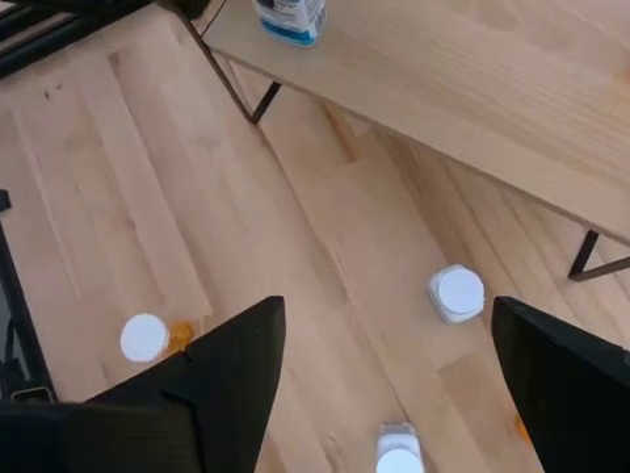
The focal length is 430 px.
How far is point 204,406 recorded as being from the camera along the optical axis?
2.45 inches

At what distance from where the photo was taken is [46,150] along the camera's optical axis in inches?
22.12

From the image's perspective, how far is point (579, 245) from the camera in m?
0.424

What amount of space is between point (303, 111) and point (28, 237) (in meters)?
0.363

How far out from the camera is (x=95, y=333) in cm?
49.7

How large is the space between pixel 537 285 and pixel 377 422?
0.216 metres

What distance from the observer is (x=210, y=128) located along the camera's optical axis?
1.736ft

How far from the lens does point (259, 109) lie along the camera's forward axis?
1.704 ft

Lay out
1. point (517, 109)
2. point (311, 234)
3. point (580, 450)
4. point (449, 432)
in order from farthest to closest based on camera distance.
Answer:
point (311, 234)
point (449, 432)
point (517, 109)
point (580, 450)

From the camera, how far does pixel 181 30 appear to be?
0.568 meters

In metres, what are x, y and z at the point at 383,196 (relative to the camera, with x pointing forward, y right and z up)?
(0.472, 0.078, 0.045)

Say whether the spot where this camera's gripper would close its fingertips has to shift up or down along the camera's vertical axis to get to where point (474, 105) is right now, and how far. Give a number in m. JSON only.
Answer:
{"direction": "up", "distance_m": 0.121}

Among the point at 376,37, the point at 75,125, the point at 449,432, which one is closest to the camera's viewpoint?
the point at 376,37

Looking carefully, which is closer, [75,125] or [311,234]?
[311,234]

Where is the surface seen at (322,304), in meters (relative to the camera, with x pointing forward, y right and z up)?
(0.458, 0.009, -0.073)

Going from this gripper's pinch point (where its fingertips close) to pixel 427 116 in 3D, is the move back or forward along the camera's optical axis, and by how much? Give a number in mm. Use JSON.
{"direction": "forward", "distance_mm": 221}

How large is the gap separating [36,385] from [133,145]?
0.288m

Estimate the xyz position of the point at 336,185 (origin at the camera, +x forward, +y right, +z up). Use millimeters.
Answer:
(485, 26, 57)

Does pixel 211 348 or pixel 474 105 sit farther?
pixel 474 105

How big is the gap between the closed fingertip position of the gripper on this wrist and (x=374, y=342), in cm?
34.7

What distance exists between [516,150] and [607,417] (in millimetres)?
287

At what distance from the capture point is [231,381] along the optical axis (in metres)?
0.072

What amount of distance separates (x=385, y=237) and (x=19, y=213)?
44.5cm

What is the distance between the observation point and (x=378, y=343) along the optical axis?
1.440ft

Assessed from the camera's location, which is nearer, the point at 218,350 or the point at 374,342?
the point at 218,350

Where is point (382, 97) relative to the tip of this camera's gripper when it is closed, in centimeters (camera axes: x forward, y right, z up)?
(23.0, 3.4, 13.0)

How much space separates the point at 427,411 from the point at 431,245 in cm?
17.1
